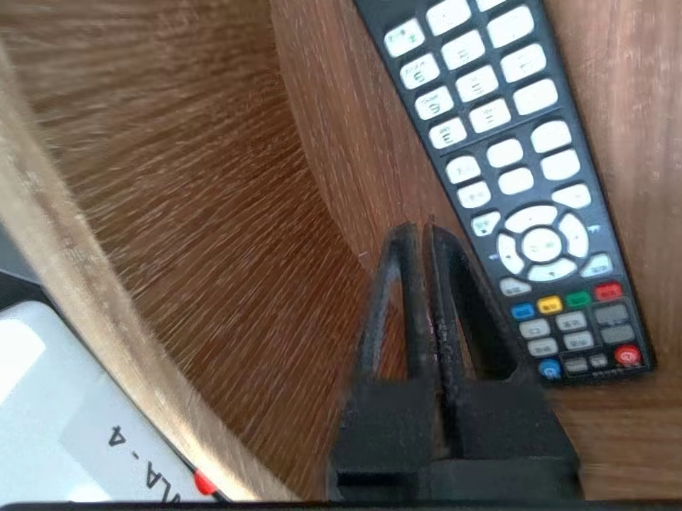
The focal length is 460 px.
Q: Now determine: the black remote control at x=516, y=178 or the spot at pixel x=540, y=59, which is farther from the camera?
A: The farther one is the black remote control at x=516, y=178.
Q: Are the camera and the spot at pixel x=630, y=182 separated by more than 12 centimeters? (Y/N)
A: Y
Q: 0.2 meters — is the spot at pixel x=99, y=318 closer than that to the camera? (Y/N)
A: Y
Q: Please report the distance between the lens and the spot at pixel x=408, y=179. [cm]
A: 18 centimeters.
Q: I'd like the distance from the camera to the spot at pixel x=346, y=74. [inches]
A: I'd estimate 7 inches.
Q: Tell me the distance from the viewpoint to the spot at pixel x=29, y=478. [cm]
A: The depth is 19 centimeters.
